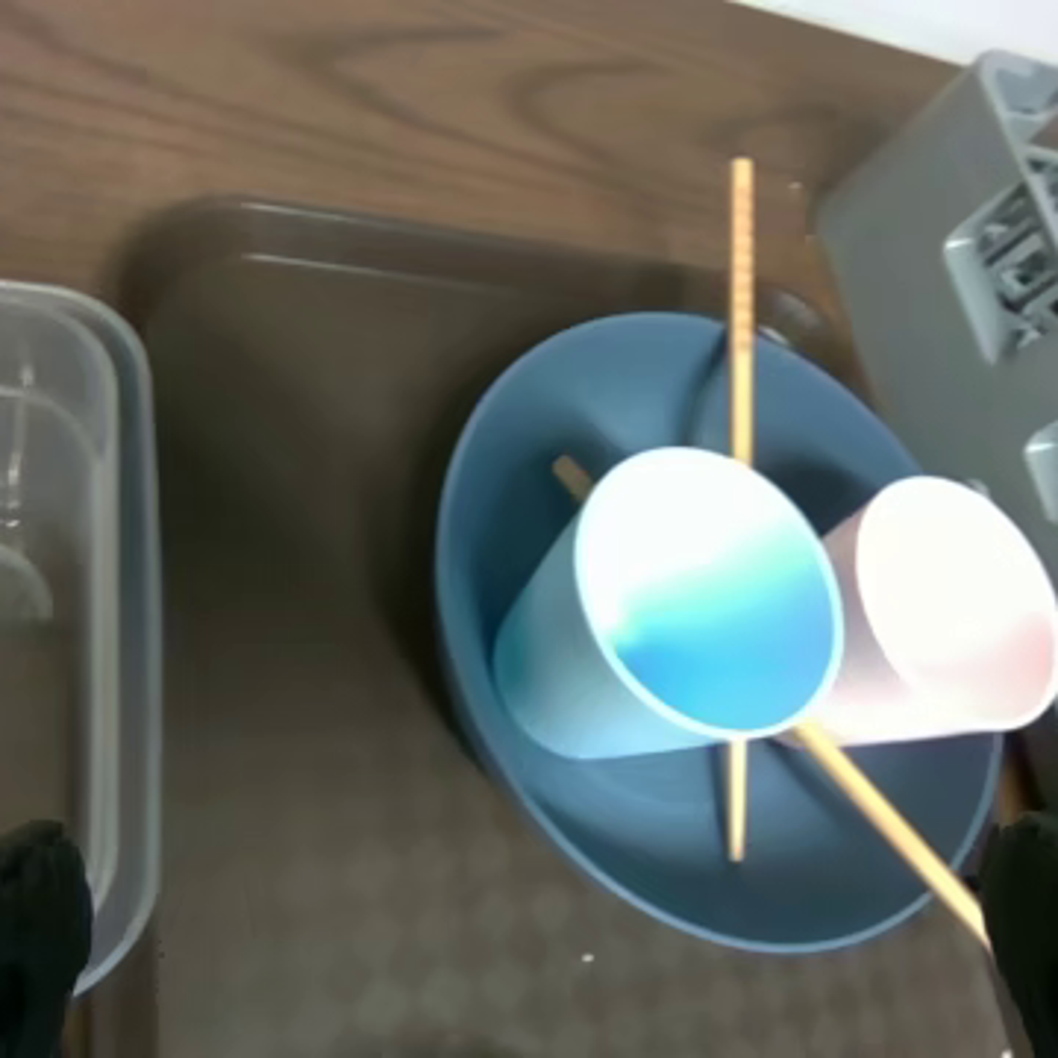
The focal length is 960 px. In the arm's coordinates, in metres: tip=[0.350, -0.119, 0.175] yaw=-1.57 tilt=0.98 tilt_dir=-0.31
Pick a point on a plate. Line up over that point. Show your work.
Plate: pixel (612, 395)
Going straight down, the gripper lands at: (227, 944)
Error right in the image ≈ 0.101 m
Error up in the image ≈ 0.179 m
Image right, in the arm's axes = (cos(yaw), sin(yaw)) = (cos(-1.57), sin(-1.57)) = (0.001, -1.000)
Image up, in the arm's axes = (-sin(yaw), cos(yaw)) = (1.000, 0.001)
Move = error right × image right + error up × image up = 0.101 × (0.001, -1.000) + 0.179 × (1.000, 0.001) = (0.179, -0.101) m
Target = tip + move = (0.350, -0.119) + (0.179, -0.101) = (0.529, -0.220) m
Distance to move = √(0.179² + (-0.101)²) = 0.206 m
Lined up before moving (within 0.02 m)? 0.206 ≥ 0.02, so no
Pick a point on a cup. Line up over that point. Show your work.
Cup: pixel (671, 633)
Going straight down, the gripper lands at: (227, 944)
Error right in the image ≈ 0.116 m
Error up in the image ≈ 0.092 m
Image right, in the arm's axes = (cos(yaw), sin(yaw)) = (cos(-1.57), sin(-1.57)) = (0.001, -1.000)
Image up, in the arm's axes = (-sin(yaw), cos(yaw)) = (1.000, 0.001)
Move = error right × image right + error up × image up = 0.116 × (0.001, -1.000) + 0.092 × (1.000, 0.001) = (0.092, -0.116) m
Target = tip + move = (0.350, -0.119) + (0.092, -0.116) = (0.442, -0.235) m
Distance to move = √(0.092² + (-0.116)²) = 0.148 m
Lined up before moving (within 0.02 m)? 0.148 ≥ 0.02, so no
